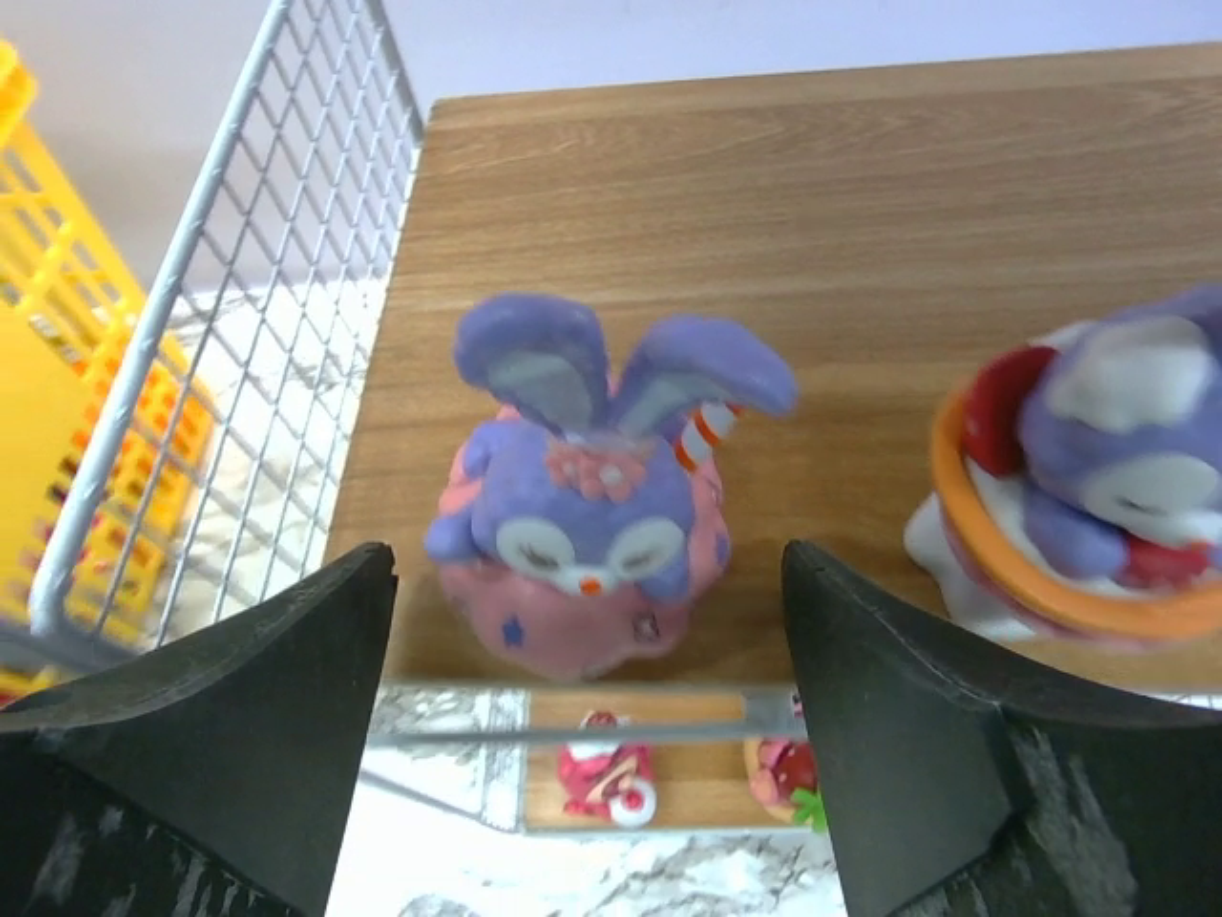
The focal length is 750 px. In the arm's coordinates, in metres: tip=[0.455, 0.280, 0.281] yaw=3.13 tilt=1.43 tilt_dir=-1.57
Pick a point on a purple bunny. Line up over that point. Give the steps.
Purple bunny: at (575, 543)
Spot straight below the gripper: (585, 561)
Gap right in the picture ≈ 0.004 m
Gap up in the picture ≈ -0.014 m (as if seen from straight overhead; perspective puts the point's pixel above the landing spot)
Picture right, in the arm's axes = (cos(yaw), sin(yaw)) = (cos(3.13), sin(3.13)) = (-1.000, 0.012)
Picture up, in the arm's axes = (-sin(yaw), cos(yaw)) = (-0.012, -1.000)
Move = gap right × picture right + gap up × picture up = 0.004 × (-1.000, 0.012) + (-0.014) × (-0.012, -1.000) = (-0.004, 0.014) m
New position = tip + move = (0.455, 0.280) + (-0.004, 0.014) = (0.451, 0.294) m
Distance to move = √((-0.004)² + 0.014²) = 0.015 m
Already lined up (within 0.02 m)? 0.015 < 0.02, so yes
